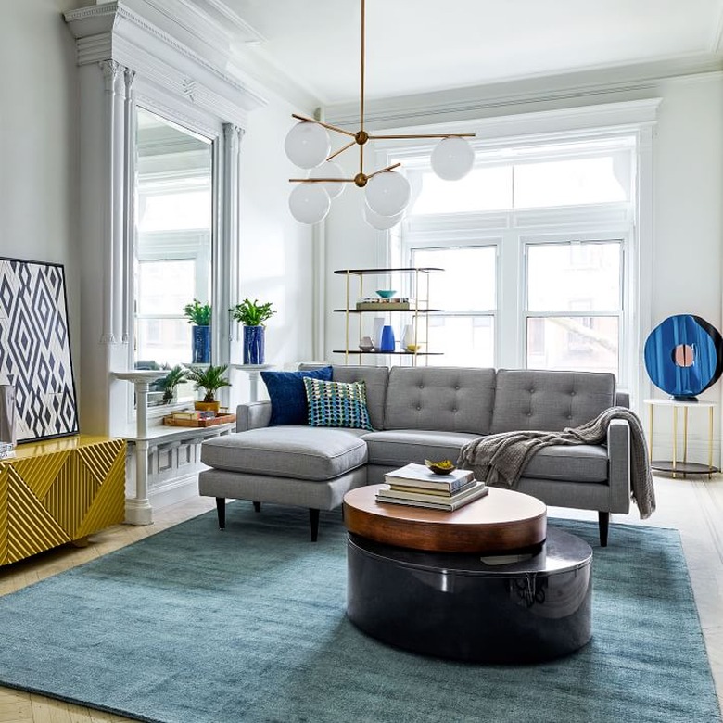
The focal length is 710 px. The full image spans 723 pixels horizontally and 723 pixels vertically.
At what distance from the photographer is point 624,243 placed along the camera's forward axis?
229 inches

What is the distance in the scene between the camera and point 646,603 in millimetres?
2639

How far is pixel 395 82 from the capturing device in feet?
19.4

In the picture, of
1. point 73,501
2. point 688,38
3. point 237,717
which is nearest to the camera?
point 237,717

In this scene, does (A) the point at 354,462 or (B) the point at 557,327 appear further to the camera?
(B) the point at 557,327

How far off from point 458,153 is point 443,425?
1679 millimetres

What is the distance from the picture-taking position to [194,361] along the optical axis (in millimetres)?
4625

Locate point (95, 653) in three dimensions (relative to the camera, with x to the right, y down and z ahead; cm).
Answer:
(-82, 90, 218)

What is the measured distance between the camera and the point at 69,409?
145 inches

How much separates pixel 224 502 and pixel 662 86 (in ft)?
14.9

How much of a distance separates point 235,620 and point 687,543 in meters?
2.30

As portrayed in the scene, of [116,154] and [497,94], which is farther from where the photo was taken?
[497,94]

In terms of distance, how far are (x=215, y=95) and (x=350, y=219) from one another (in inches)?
79.1

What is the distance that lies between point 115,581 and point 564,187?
4.77m

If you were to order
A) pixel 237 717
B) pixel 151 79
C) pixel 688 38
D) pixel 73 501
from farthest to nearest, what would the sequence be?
1. pixel 688 38
2. pixel 151 79
3. pixel 73 501
4. pixel 237 717

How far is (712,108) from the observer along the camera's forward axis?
534 cm

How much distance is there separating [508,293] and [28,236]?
3940 mm

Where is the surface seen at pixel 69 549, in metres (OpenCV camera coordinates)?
(-1.39, 0.89, 3.37)

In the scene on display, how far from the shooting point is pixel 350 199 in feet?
21.1

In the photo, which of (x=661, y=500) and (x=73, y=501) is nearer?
(x=73, y=501)

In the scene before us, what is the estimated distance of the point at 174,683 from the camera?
1.99 m

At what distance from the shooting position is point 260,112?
5.53 metres

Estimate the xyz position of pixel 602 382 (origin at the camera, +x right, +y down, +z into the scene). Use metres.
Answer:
(1.37, 0.12, 4.00)
